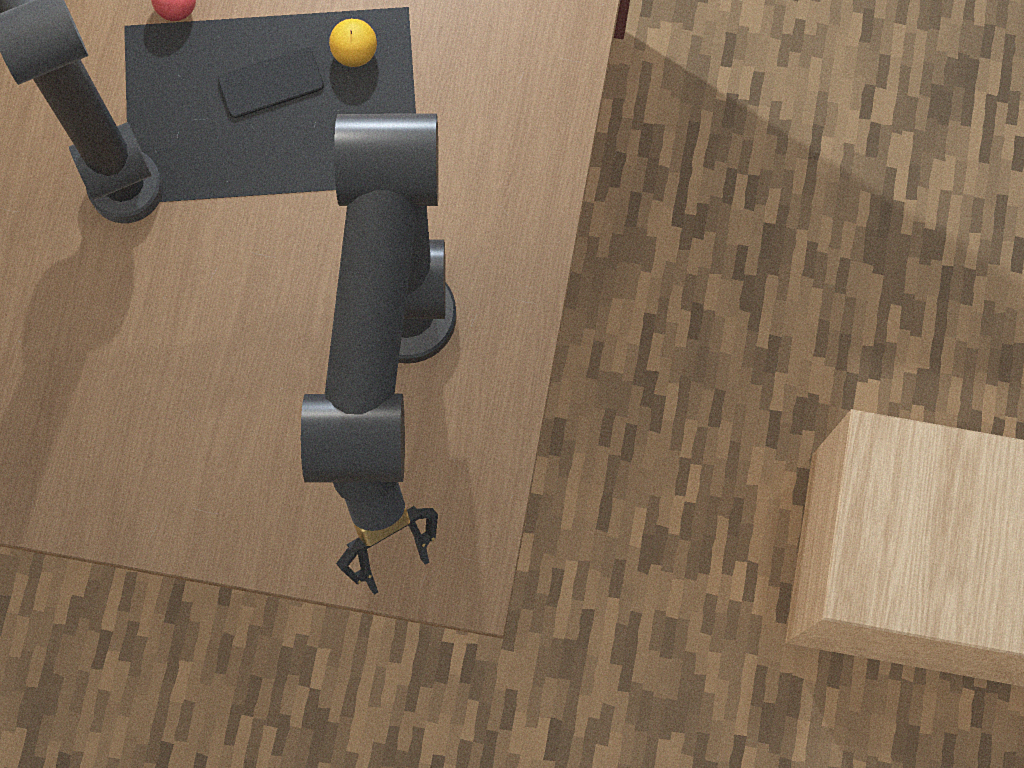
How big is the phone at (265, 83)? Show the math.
Physical size ≈ 14.7 cm
Edge pixels: (224, 97), (317, 67)
Size in the image = sqrt((317 - 224)^2 + (97 - 67)^2) = 98 px
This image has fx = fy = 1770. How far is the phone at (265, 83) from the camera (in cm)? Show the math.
Distance from the camera = focal length * physical size / size in the image = 1770 * 14.7 / 98 = 265.5 cm
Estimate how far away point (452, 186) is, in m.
2.62
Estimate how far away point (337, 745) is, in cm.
327.2
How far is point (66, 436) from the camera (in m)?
2.52
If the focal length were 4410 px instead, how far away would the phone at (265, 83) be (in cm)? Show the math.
Distance from the camera = focal length * physical size / size in the image = 4410 * 14.7 / 98 = 661.5 cm
